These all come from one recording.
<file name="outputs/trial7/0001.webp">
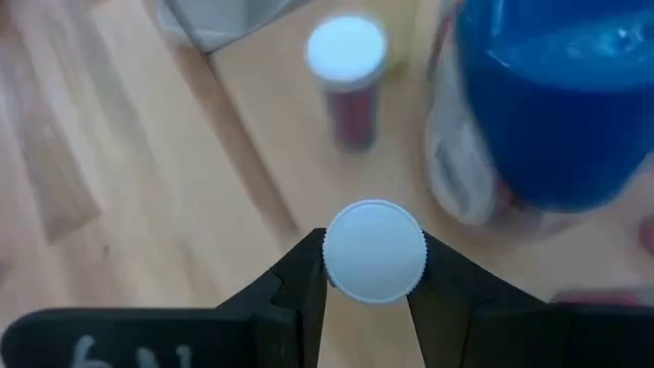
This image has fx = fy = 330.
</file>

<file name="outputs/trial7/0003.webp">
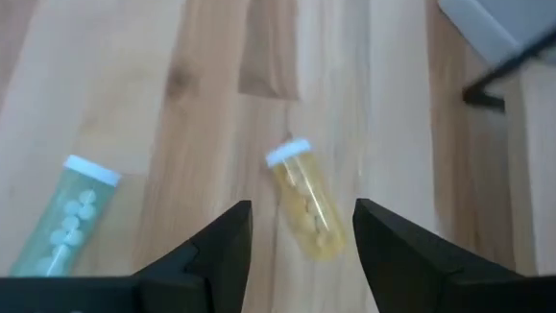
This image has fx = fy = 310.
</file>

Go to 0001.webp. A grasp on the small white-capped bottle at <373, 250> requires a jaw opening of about 0.025 metres.
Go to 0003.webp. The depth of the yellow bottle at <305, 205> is 0.185 metres.
